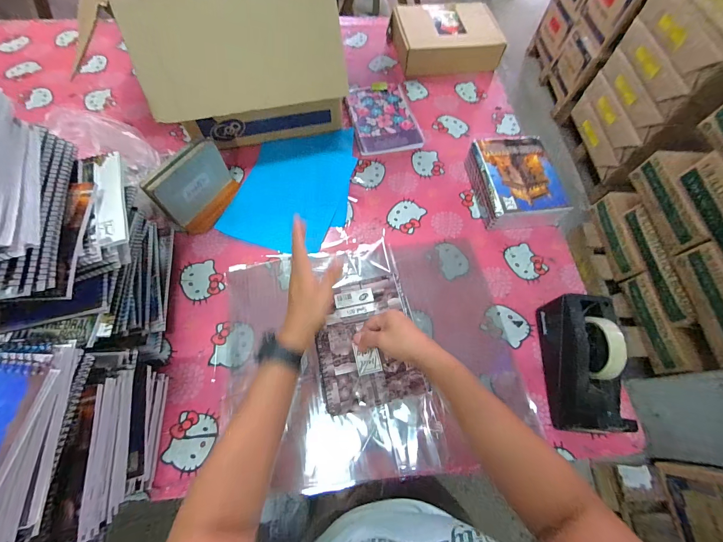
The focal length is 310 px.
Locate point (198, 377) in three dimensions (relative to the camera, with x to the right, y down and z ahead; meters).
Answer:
(-0.272, 0.177, 0.511)

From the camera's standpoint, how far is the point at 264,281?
58.0cm

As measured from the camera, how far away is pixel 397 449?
0.477 metres

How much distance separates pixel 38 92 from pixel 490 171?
3.674 feet

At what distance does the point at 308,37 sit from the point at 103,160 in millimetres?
379

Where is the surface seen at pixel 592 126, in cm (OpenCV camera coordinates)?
(126.6, -79.0, 167.4)

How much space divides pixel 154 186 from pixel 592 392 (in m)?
0.772

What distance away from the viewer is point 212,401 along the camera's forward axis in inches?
19.56

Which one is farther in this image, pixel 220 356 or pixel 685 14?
pixel 685 14

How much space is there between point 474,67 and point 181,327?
3.151 ft

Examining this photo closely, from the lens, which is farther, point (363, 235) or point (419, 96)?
point (419, 96)

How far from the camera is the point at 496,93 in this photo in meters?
0.830

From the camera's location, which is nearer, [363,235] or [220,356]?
[220,356]

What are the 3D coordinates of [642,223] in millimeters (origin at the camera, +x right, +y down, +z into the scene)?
(1174, -197, 1279)

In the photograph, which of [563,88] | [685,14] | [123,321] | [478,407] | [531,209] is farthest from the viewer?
[563,88]

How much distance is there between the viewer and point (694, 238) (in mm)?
1087

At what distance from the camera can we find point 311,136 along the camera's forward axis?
2.444ft

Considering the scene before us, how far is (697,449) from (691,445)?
23mm

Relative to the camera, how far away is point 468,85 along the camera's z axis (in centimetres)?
82.9

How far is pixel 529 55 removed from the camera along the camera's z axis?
85.21 inches

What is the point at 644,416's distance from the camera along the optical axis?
4.338 feet

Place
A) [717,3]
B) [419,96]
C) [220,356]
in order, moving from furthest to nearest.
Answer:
[717,3]
[419,96]
[220,356]

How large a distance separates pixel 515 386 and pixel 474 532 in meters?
0.247
